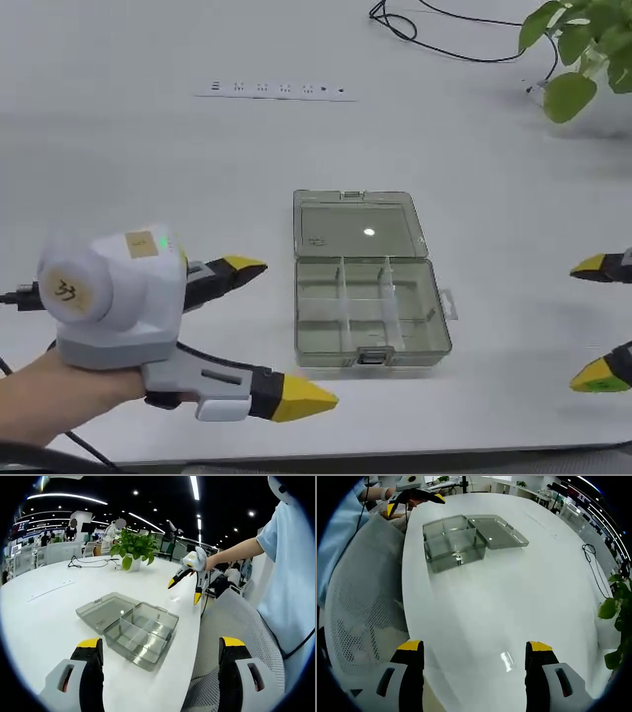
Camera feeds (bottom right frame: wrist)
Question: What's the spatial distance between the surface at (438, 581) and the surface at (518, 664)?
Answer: roughly 22.7 centimetres

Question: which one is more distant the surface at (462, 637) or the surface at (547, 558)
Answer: the surface at (547, 558)

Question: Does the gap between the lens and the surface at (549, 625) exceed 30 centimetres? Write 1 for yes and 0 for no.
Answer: 0

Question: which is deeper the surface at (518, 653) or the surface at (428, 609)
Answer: the surface at (428, 609)

